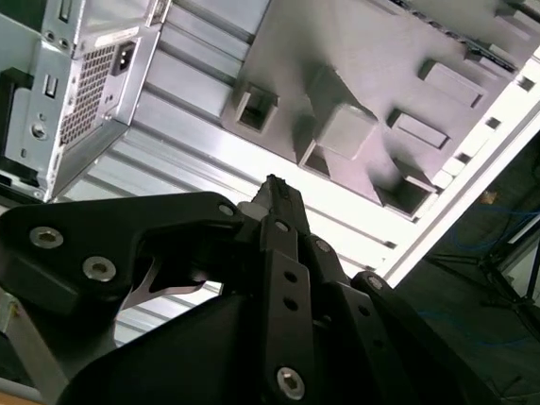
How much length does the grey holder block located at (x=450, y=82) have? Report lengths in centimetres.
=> Approximately 6.1 centimeters
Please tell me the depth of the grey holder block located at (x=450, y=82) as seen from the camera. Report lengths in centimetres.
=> Approximately 31.8 centimeters
